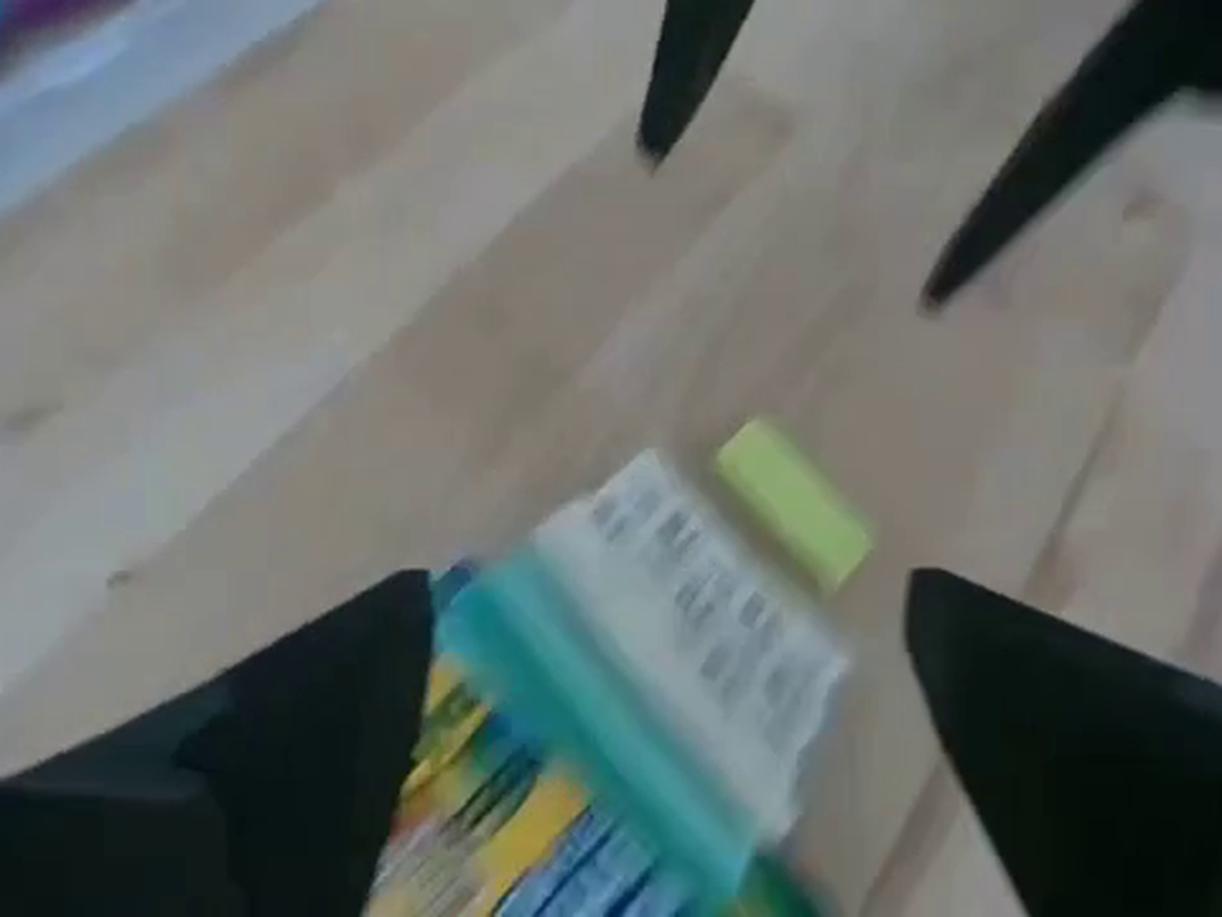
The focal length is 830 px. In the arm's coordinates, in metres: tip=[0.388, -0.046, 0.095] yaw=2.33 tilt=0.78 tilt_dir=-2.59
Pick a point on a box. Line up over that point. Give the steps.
Box: pixel (619, 701)
Spot straight below the gripper: (590, 679)
Offset right in the picture ≈ 0.006 m
Offset up in the picture ≈ -0.005 m
Picture right, in the arm's axes = (cos(yaw), sin(yaw)) = (cos(2.33), sin(2.33)) = (-0.688, 0.725)
Picture up, in the arm's axes = (-sin(yaw), cos(yaw)) = (-0.725, -0.688)
Move = offset right * picture right + offset up * picture up = 0.006 * (-0.688, 0.725) + (-0.005) * (-0.725, -0.688) = (-0.001, 0.008) m
Target = tip + move = (0.388, -0.046) + (-0.001, 0.008) = (0.387, -0.038) m
Length of the move = sqrt((-0.001)^2 + 0.008^2) = 0.008 m
Lined up before the move (within 0.02 m)? 0.008 < 0.02, so yes
